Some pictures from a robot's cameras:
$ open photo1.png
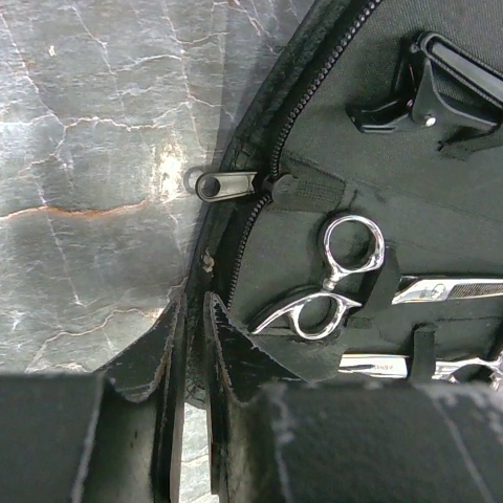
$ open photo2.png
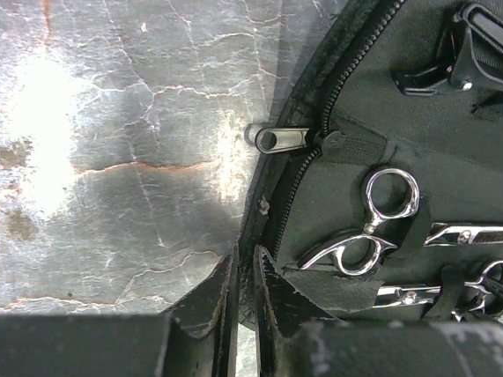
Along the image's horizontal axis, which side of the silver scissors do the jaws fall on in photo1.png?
left
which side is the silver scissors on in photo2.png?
right
